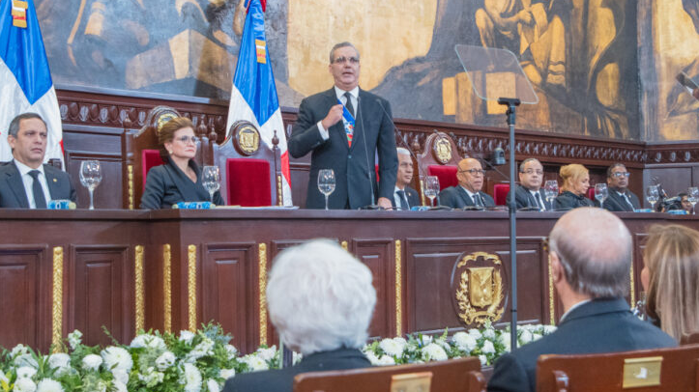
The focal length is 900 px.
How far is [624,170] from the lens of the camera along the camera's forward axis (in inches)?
361

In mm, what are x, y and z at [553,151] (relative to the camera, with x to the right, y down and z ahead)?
(2359, -524, 10605)

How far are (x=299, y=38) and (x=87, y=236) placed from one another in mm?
4631

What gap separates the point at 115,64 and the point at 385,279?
3.30 meters

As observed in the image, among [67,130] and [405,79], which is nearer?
[67,130]

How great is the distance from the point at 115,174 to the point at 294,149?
82.7 inches

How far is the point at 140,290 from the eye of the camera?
426 centimetres

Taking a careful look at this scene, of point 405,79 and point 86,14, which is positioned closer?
point 86,14

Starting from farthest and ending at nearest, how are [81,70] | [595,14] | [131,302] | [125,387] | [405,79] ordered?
[595,14] → [405,79] → [81,70] → [131,302] → [125,387]

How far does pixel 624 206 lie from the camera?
8956 millimetres

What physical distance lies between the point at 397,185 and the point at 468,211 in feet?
6.85

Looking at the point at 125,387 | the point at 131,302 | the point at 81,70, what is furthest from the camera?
the point at 81,70

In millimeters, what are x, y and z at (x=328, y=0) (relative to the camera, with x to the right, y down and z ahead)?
(-205, -1887, 8640)

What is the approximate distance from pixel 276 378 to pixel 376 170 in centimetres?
417

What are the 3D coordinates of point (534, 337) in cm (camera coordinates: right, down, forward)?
(102, 79, 511)

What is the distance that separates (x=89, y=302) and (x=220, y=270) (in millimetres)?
620

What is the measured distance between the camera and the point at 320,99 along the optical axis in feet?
18.9

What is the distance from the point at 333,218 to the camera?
4.68 metres

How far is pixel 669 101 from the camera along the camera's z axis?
1183 centimetres

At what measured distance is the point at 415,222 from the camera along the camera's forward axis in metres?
5.06

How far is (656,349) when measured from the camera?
219 centimetres

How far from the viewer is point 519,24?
10.5 metres

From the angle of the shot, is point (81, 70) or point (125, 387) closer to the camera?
point (125, 387)
